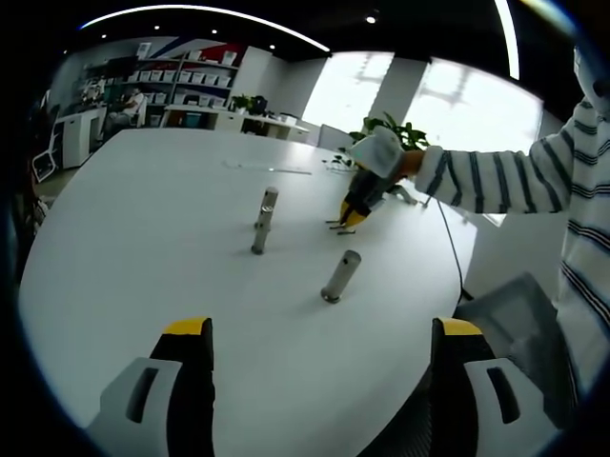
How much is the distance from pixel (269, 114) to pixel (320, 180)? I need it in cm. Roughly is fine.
343 cm
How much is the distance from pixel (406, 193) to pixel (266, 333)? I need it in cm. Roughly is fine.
91 cm
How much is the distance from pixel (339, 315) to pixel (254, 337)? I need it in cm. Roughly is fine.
10 cm
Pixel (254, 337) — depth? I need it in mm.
156 mm
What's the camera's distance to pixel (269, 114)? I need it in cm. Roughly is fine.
323 cm
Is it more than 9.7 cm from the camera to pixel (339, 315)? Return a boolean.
true
